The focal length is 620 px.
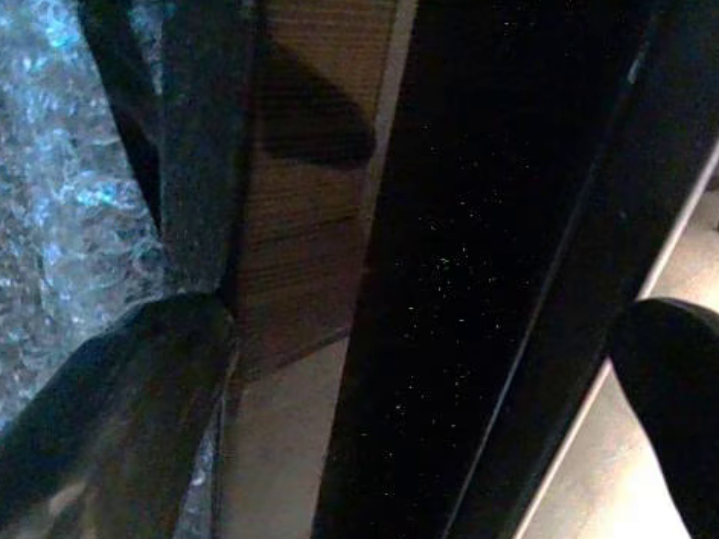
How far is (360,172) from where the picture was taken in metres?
0.101

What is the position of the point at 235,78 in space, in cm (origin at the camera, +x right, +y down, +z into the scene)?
(-1.6, -2.5, 8.1)

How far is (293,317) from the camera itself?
0.359 feet

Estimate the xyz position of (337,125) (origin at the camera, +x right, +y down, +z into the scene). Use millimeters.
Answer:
(-3, -21, 91)

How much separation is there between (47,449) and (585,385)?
0.094 meters

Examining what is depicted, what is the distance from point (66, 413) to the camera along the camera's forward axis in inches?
2.47

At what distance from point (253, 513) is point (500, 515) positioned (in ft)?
0.190

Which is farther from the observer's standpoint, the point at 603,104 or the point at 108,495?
the point at 603,104

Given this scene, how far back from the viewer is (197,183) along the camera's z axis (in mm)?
101

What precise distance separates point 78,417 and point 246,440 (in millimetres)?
59

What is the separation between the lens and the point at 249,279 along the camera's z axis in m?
0.097

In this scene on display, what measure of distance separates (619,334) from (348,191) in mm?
51

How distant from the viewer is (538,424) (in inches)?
5.09

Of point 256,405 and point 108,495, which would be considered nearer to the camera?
point 108,495

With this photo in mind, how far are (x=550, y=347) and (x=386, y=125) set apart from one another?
0.055 meters

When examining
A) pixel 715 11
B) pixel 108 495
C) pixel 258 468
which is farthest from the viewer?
pixel 258 468

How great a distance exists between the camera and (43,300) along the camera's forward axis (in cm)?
12.9

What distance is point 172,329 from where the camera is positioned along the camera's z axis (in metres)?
0.080

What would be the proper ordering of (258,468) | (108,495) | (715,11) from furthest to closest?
(258,468) > (715,11) > (108,495)

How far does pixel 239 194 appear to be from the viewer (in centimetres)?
8.7

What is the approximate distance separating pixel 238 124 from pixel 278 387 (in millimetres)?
54

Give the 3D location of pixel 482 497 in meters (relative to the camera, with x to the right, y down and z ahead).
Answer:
(0.030, 0.055, 0.147)
